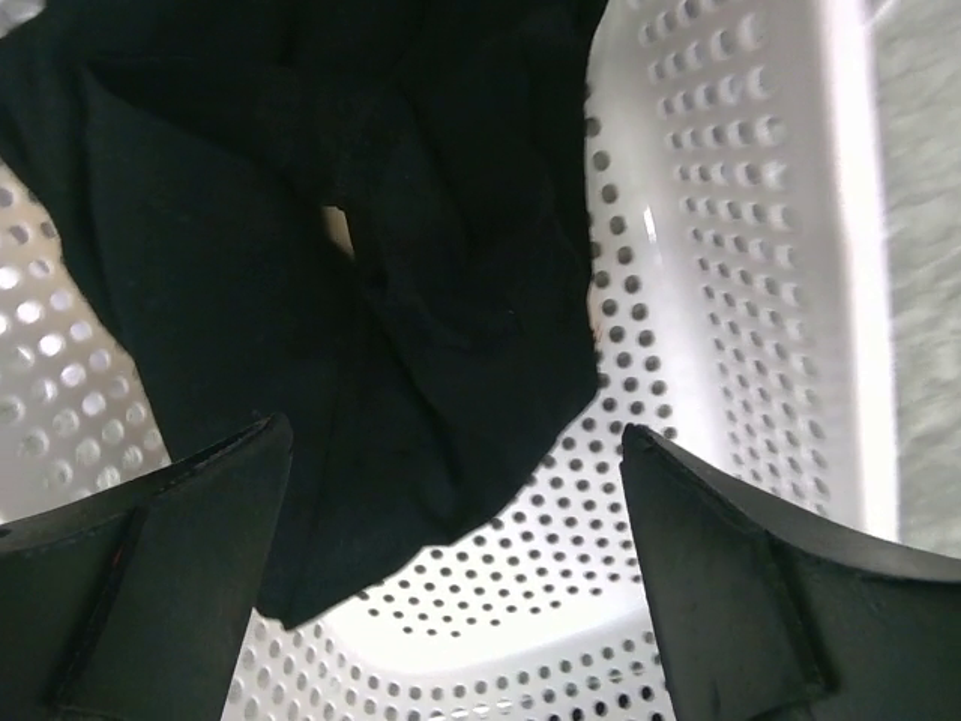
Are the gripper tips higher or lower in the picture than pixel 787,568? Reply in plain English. In the picture, the gripper tips appear higher than pixel 787,568.
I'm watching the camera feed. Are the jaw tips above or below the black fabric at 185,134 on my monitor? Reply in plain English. The jaw tips appear below the black fabric at 185,134 in the image.
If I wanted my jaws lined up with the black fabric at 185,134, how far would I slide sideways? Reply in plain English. It's 73 mm to the left.
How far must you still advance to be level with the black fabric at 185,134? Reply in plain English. About 64 mm, forward only.
